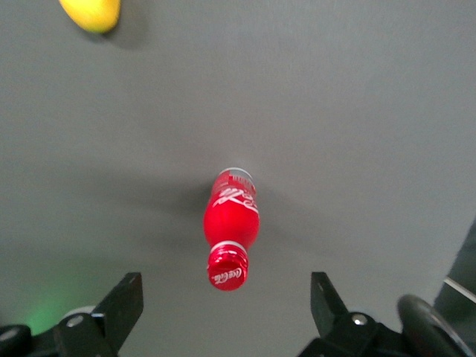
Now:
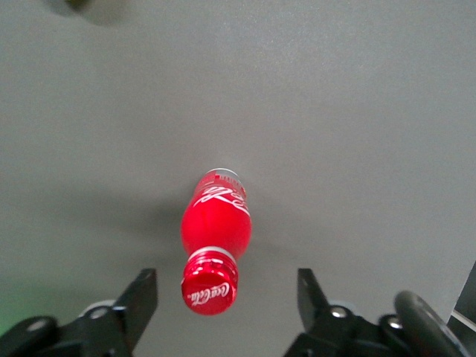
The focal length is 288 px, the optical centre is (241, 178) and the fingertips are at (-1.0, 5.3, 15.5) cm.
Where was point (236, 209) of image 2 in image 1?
[247, 209]
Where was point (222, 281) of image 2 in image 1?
[236, 267]
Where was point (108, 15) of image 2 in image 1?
[133, 41]
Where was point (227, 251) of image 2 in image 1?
[240, 244]
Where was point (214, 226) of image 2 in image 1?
[229, 224]
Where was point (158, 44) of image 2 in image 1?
[176, 63]
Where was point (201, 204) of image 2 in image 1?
[219, 205]
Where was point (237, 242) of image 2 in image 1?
[248, 236]
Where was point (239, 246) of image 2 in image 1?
[249, 239]
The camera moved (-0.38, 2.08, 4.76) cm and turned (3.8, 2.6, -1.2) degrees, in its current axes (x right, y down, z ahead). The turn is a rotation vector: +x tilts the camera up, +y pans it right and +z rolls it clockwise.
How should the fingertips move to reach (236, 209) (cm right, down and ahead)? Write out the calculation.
Same point in image 1: (247, 209)
Lens distortion: small
Corrected for the turn = (247, 209) rotated by (-3.8, -2.6, 1.2) degrees = (233, 228)
Disparity in y = 228 - 209 = 19 px
Pixels from centre = 228 - 178 = 50 px
Depth = (focal length × move down - pixels from centre × move ahead) / disparity = (288 × 2.08 - 50 × 4.76) / 19 = (599.04 - 238) / 19 = 361.04 / 19 = 19.0 cm
Right of the camera = (x - centre x) × depth / focal length = (236 - 241) × 19.0 / 288 = -0.3 cm
Down from the camera = (y - centre y) × depth / focal length = (209 - 178) × 19.0 / 288 = 2.0 cm
From the fingertips = (right, down, depth) - fingertips = (-0.3, 2.0, 19.0) - (-1.0, 5.3, 15.5) = (0.7, -3.3, 3.5) cm
Would the fingertips close on that exact spot? no
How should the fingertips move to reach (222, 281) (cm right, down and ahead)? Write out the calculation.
Same point in image 1: (236, 267)
Lens distortion: small
Corrected for the turn = (236, 267) rotated by (-3.8, -2.6, 1.2) degrees = (221, 288)
Disparity in y = 288 - 281 = 7 px, too small to triangulate
Depth ≈ 12.3 cm
Right of the camera = (x - centre x) × depth / focal length = (222 - 241) × 12.3 / 288 = -0.8 cm
Down from the camera = (y - centre y) × depth / focal length = (281 - 178) × 12.3 / 288 = 4.4 cm
From the fingertips = (right, down, depth) - fingertips = (-0.8, 4.4, 12.3) - (-1.0, 5.3, 15.5) = (0.2, -0.9, -3.2) cm
Would the fingertips close on that exact spot? maybe
